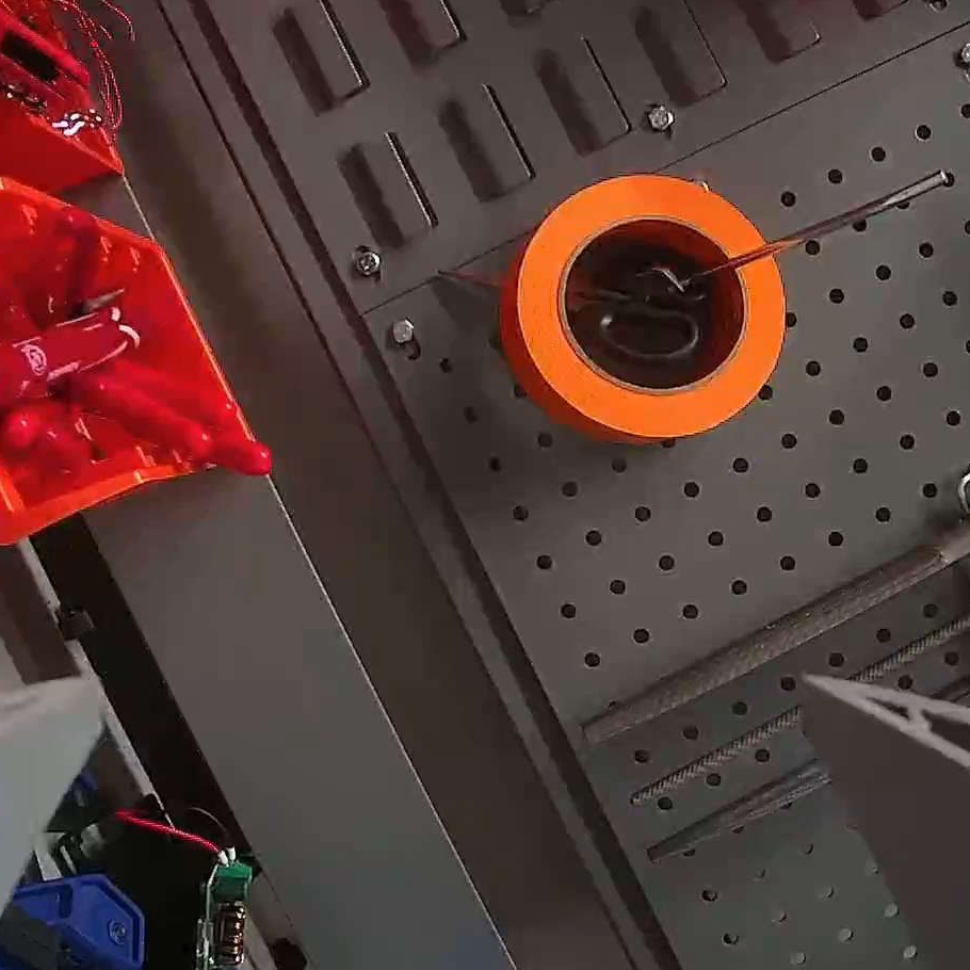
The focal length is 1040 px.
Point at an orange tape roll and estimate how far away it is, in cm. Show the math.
Location: (639, 361)
Opposite edges: (501, 309), (783, 309)
Size in the image = 783 − 501 = 282 px
Real size ≈ 12.4 cm
Depth = focal length × real size ÷ size in the image = 1040 × 12.4 ÷ 282 = 45.7 cm
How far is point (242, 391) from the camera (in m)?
0.491
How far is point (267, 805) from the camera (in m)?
0.448
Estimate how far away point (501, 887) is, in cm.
49.3
